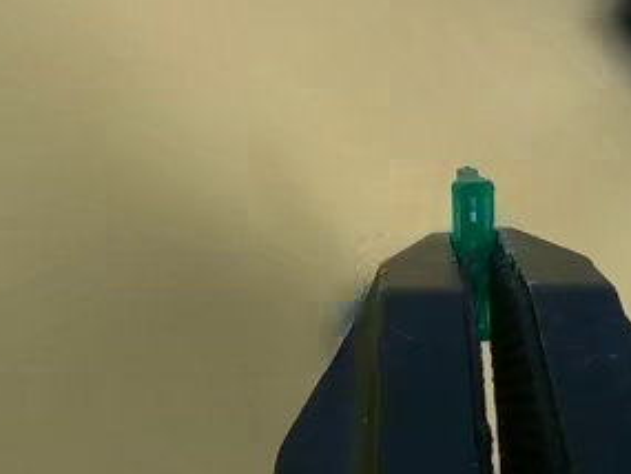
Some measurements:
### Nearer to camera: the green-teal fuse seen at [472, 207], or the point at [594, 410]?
the point at [594, 410]

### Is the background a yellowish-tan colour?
Yes, it's yellowish-tan.

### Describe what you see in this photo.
A dark gripper at the lower right holds a small, translucent green piece upright between its two jaws. Behind it is a plain, blurry yellowish-tan surface with a soft shadow on it. A blurry dark patch shows in the upper right corner.

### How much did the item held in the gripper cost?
The photo doesn't show what it cost, so I can't tell.

